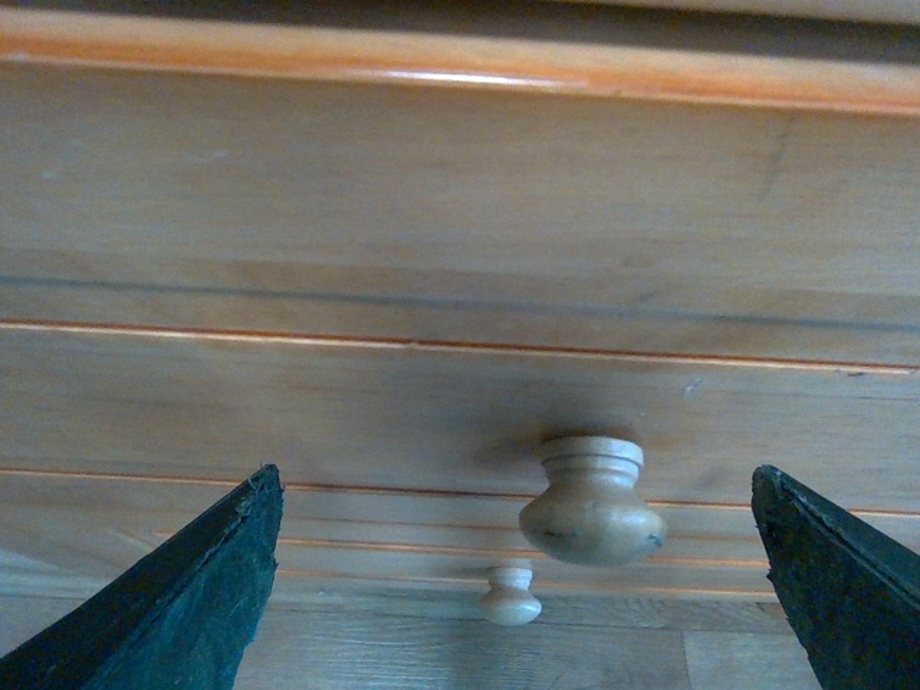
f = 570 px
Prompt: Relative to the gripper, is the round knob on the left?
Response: no

